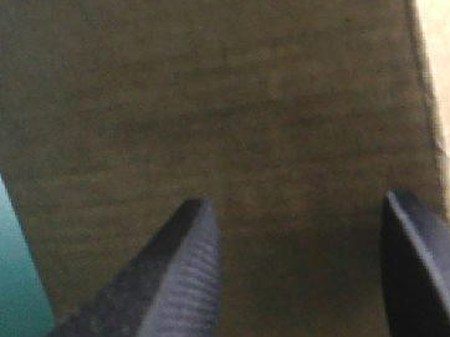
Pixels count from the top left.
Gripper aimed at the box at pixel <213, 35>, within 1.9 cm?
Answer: no
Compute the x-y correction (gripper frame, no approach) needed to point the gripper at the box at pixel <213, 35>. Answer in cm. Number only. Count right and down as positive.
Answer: [-1.7, -3.8]
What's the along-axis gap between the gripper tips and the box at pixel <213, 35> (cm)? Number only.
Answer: 1.1
